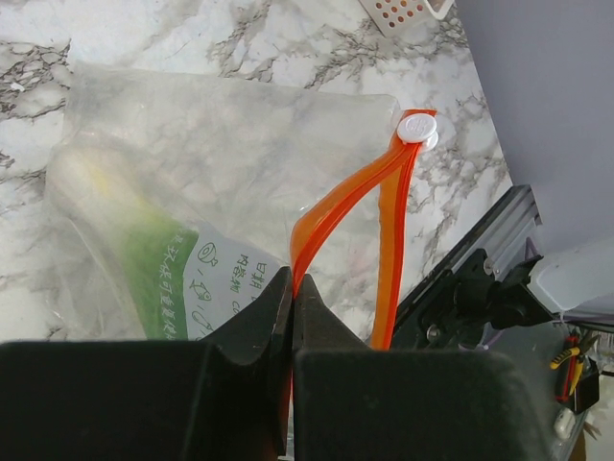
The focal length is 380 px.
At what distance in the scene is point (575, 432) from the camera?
817 mm

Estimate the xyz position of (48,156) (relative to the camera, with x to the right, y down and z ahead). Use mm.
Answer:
(-208, -63, 296)

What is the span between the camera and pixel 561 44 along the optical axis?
0.582 meters

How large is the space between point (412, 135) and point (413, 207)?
41.6cm

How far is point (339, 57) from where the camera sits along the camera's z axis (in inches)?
18.66

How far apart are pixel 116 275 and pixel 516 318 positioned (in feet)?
1.564

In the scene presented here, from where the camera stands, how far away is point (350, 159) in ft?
1.576

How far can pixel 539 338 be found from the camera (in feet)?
2.476

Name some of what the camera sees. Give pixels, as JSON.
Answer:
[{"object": "clear zip-top bag", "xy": [222, 183]}]

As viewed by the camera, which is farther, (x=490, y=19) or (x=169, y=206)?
(x=490, y=19)

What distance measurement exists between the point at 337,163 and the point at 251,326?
0.398 m

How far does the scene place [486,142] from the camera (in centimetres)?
67.1

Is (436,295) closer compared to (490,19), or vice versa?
(436,295)

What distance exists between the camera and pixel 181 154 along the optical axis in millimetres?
357

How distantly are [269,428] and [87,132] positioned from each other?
0.326 metres

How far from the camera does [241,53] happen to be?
1.298 feet

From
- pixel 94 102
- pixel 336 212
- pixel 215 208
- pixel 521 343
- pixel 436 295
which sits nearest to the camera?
pixel 336 212

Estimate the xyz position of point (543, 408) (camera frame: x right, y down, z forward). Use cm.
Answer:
(47.6, 35.2, 75.5)
